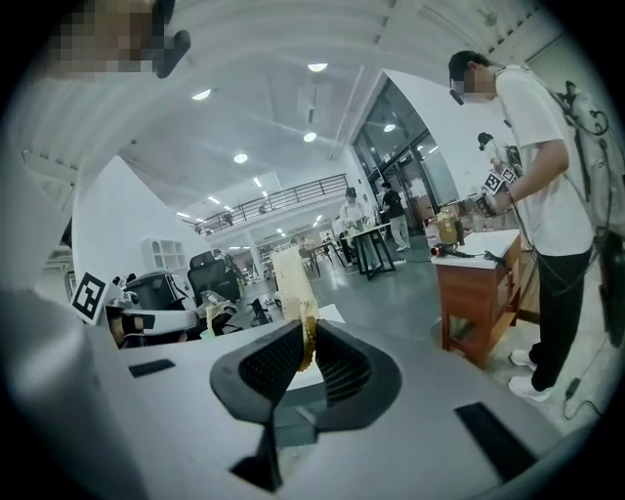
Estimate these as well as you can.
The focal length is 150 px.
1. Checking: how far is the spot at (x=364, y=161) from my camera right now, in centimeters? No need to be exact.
Close to 531 cm.
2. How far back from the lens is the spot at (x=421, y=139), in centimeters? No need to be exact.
Roughly 263 cm.
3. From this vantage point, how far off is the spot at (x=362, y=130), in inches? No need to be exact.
Roughly 178 in from the viewpoint.
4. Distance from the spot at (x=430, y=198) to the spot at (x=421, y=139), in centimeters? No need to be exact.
Around 154 cm.
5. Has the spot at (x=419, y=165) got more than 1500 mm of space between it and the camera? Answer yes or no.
Yes
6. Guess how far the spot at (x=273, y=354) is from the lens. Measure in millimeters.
76 mm.
